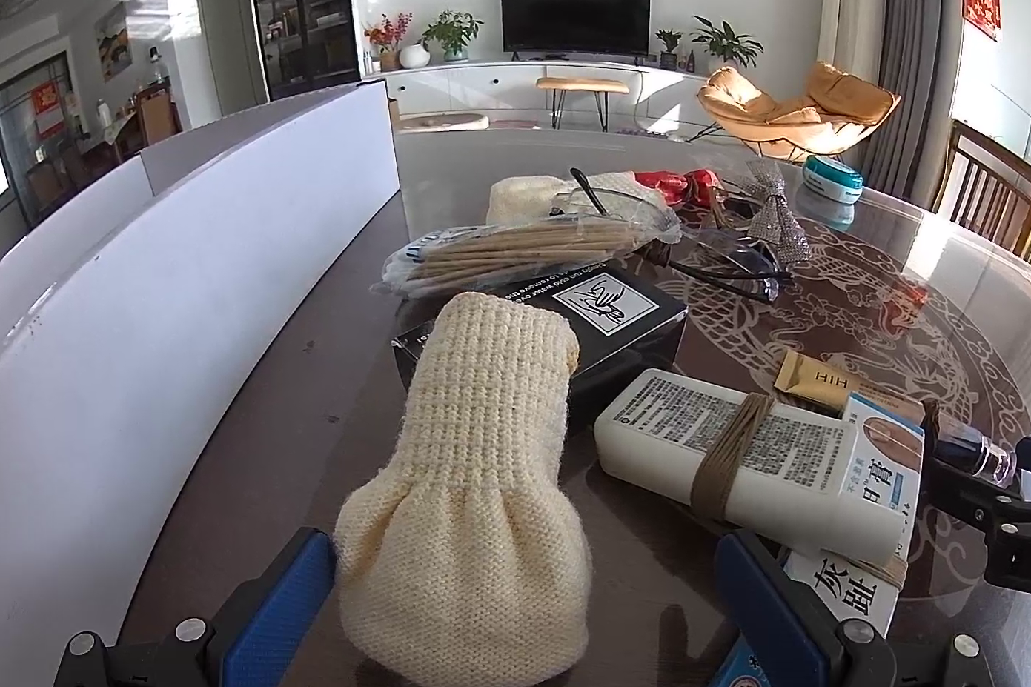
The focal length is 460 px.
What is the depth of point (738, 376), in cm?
18.0
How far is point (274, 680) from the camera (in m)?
0.067
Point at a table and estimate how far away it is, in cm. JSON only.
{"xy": [250, 480], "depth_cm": 15.0}
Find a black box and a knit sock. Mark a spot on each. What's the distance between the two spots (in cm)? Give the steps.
Black box: at (606, 331), depth ≈ 15.5 cm
Knit sock: at (470, 502), depth ≈ 9.4 cm
Offset in the image plane ≈ 6.1 cm
Depth offset = 15.5 - 9.4 = 6.1 cm
Total distance = √(offset in the image plane² + depth offset²) = √(6.1² + 6.1²) = 8.6 cm
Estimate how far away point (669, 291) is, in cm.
22.2
